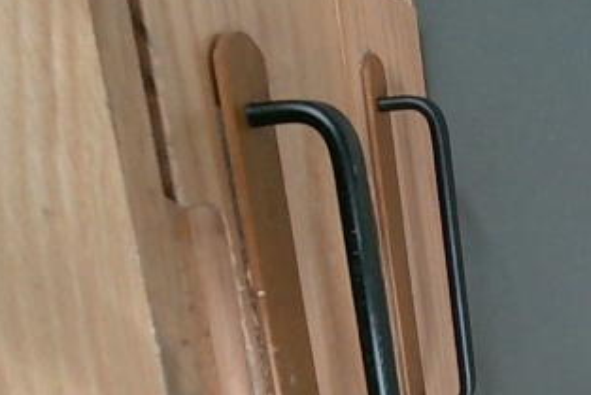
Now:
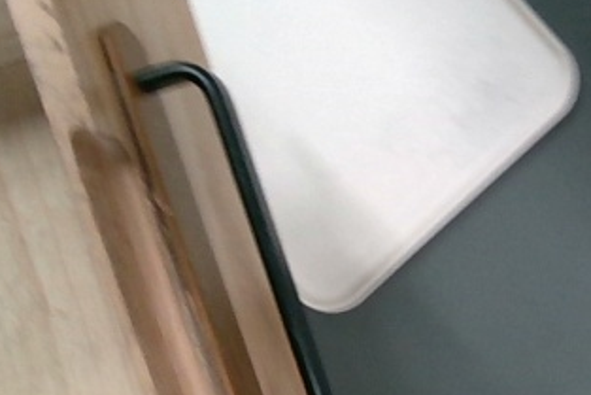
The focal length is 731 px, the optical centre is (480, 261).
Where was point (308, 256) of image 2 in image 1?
out of view
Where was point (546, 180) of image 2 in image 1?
out of view
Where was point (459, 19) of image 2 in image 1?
out of view
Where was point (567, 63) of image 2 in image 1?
out of view
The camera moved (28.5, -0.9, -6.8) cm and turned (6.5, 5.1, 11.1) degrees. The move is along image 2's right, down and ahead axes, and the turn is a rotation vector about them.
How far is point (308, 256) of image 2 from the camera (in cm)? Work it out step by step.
Match in image 1: out of view, so can't triangulate
Depth by eye ≈ 55.2 cm
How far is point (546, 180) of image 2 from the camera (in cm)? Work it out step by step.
Match in image 1: out of view, so can't triangulate
Depth by eye ≈ 54.1 cm
